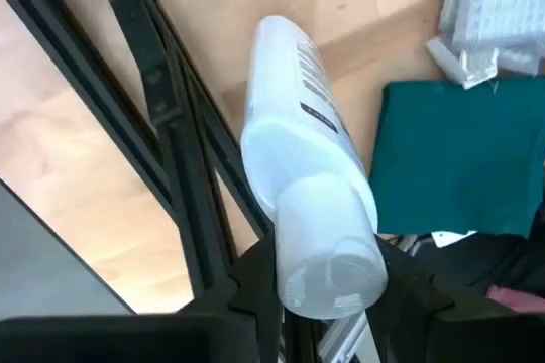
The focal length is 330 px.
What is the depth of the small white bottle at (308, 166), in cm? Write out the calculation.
Actual size ≈ 3.6 cm
Endpoints: (250, 182), (356, 154)
Size in the image = √((356 − 250)² + (182 − 154)²) = 110 px
Depth = focal length × actual size ÷ size in the image = 330 × 3.6 ÷ 110 = 10.8 cm
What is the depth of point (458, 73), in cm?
22.8
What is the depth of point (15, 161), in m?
0.271
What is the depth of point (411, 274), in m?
0.072
